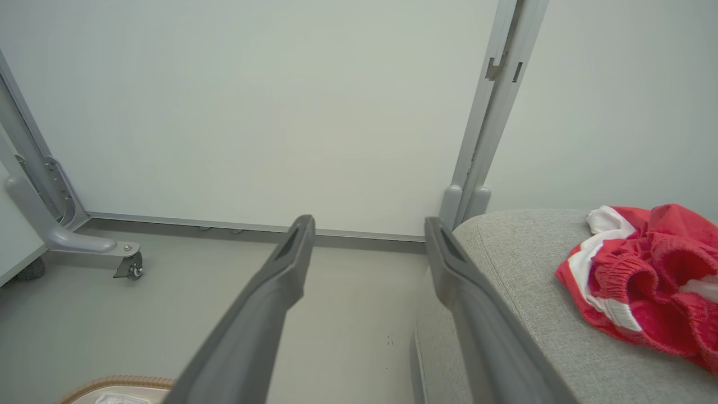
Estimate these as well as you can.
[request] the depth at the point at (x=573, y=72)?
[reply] 50.2 cm
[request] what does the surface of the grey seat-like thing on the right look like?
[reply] It has a fine, woven fabric texture with light grey flecks.
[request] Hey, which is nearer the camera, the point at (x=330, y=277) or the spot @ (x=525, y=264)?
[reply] The spot @ (x=525, y=264)
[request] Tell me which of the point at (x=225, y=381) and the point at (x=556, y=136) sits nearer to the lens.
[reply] The point at (x=225, y=381)
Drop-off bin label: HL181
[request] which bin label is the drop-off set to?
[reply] The drop-off bin label is HL181.
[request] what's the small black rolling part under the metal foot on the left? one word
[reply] Caster
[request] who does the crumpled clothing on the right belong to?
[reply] I can't tell who owns it from the photo.
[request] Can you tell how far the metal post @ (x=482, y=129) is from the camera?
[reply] 57.3 cm
